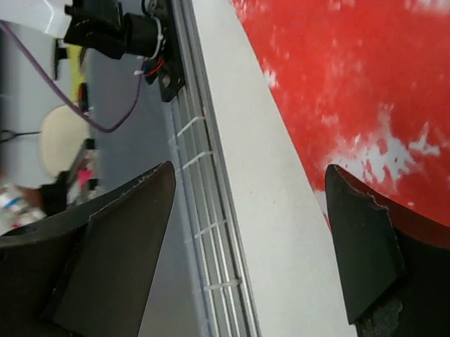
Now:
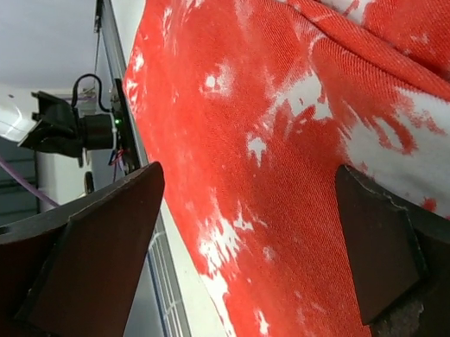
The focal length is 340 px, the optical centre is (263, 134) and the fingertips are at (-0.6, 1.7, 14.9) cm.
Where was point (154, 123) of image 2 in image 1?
[283, 27]
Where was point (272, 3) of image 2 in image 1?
out of view
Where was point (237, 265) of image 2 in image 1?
[395, 187]
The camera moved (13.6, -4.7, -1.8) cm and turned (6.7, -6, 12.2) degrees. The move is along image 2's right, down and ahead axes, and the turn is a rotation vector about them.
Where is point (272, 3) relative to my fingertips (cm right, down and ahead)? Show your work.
Same point in image 1: out of view, so can't triangulate
Estimated depth ≈ 17.1 cm
Right of the camera = (x − centre x) × depth ÷ focal length = (272 − 263) × 17.1 ÷ 340 = 0.5 cm
Down from the camera = (y − centre y) × depth ÷ focal length = (3 − 134) × 17.1 ÷ 340 = -6.6 cm
Offset = (right, down, depth) − fingertips = (0.5, -6.6, 17.1) − (-0.6, 1.7, 14.9) = (1.1, -8.3, 2.2) cm
Between the fingers? no
